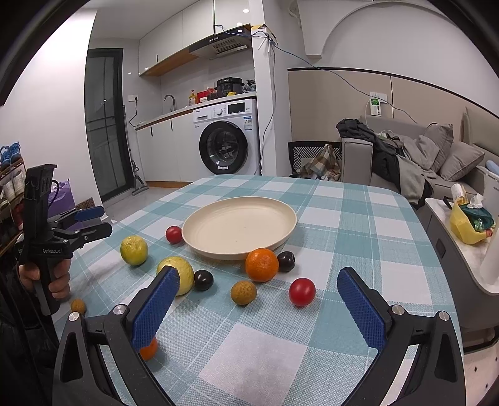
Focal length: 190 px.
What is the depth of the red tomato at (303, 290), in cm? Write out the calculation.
Actual span: about 2.9 cm
Edges: (289, 298), (315, 285)
Span in pixels = sqrt((315 - 289)^2 + (298 - 285)^2) = 29 px
Distance from the camera = focal length * actual span / span in pixels = 190 * 2.9 / 29 = 19.0 cm
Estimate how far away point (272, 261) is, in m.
0.218
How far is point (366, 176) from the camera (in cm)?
122.5
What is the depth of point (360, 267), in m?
0.228
